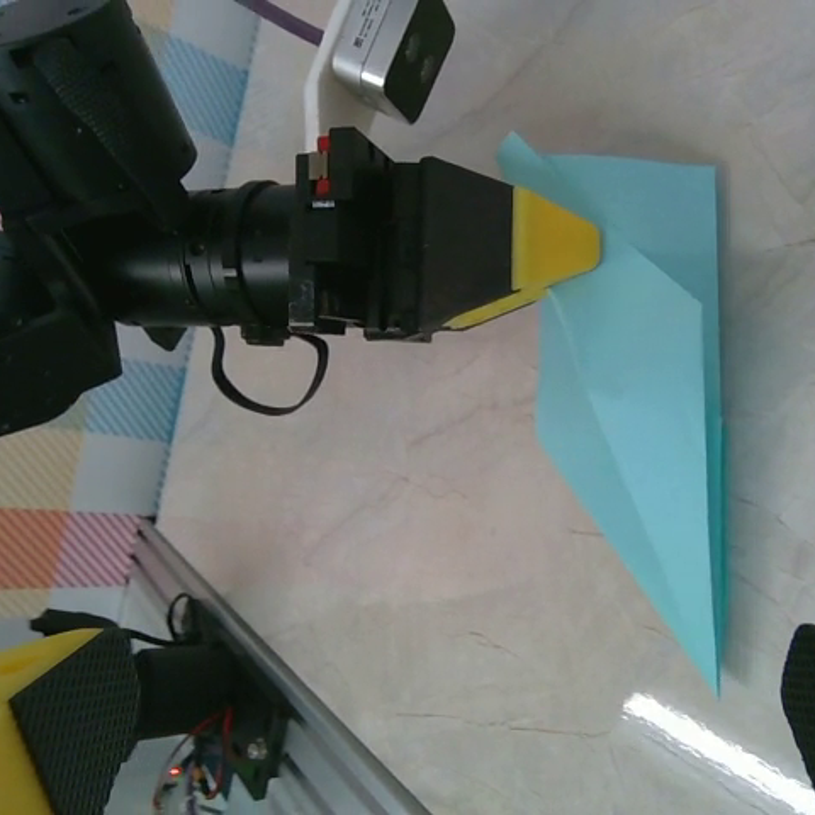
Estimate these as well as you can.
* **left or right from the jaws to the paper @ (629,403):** right
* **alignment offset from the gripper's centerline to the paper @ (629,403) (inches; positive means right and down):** [2.5, 1.2]
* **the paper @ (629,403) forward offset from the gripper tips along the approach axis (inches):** 5.8
